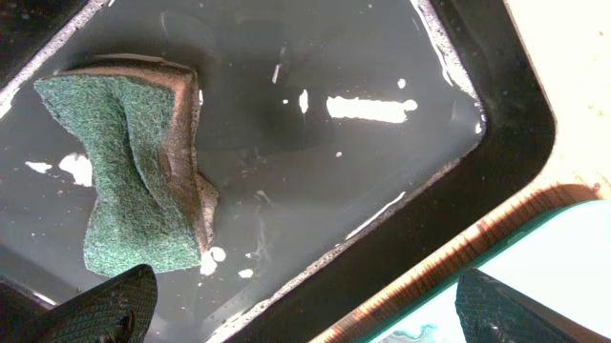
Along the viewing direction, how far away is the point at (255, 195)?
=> Roughly 6.6 in.
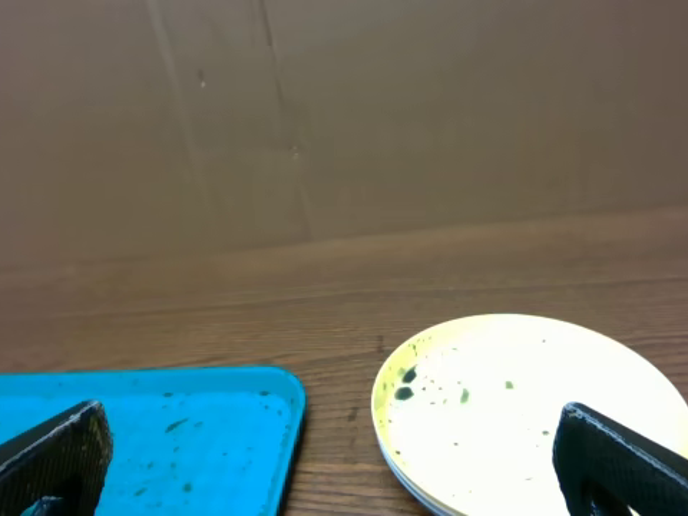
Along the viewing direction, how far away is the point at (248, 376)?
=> Roughly 15.1 in.
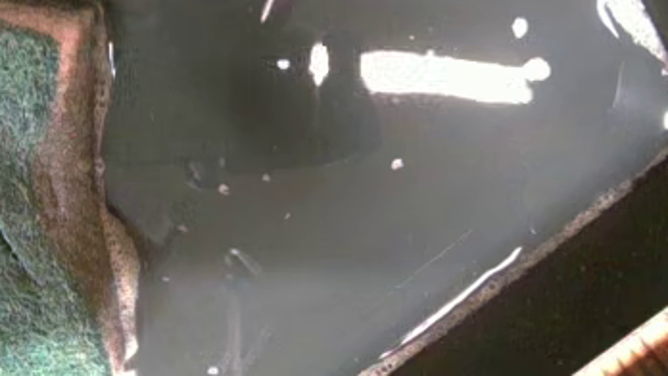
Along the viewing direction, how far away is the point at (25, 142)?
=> Roughly 5.1 in.
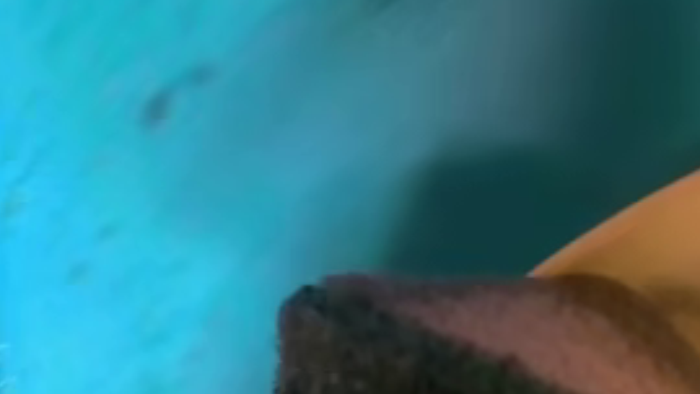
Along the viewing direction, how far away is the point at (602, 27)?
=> Roughly 3.6 in.
